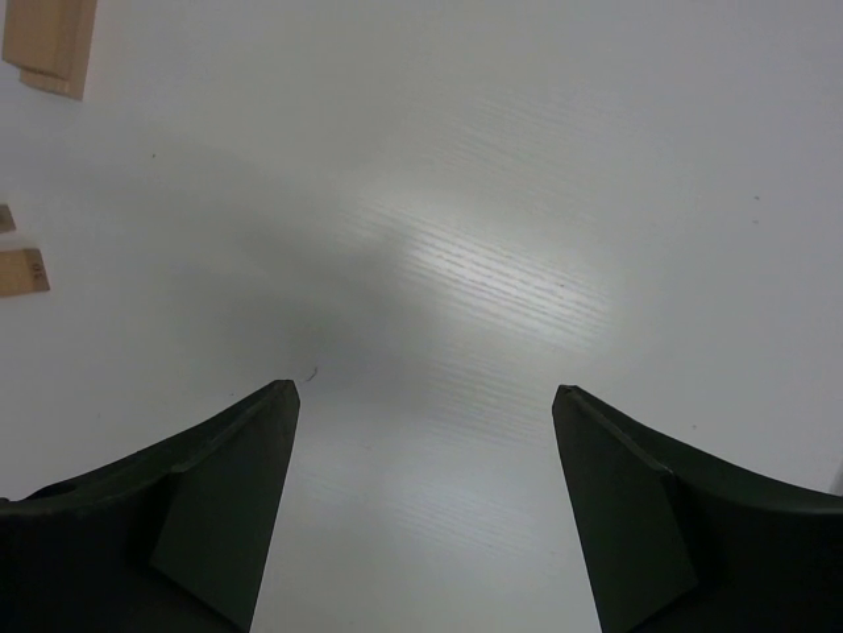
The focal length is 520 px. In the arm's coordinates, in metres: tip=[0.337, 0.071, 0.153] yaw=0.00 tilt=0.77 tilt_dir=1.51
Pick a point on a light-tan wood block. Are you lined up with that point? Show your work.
Light-tan wood block: pixel (21, 267)
Spot straight below the gripper: (406, 335)
Error right in the image ≈ -0.211 m
Error up in the image ≈ 0.042 m
Image right, in the arm's axes = (cos(yaw), sin(yaw)) = (cos(0.00), sin(0.00)) = (1.000, 0.000)
Image up, in the arm's axes = (-sin(yaw), cos(yaw)) = (0.000, 1.000)
Move = error right × image right + error up × image up = -0.211 × (1.000, 0.000) + 0.042 × (0.000, 1.000) = (-0.211, 0.042) m
Goal = tip + move = (0.337, 0.071) + (-0.211, 0.042) = (0.126, 0.113) m
Distance to move = √((-0.211)² + 0.042²) = 0.215 m
Lined up (within 0.02 m)? 0.215 ≥ 0.02, so no
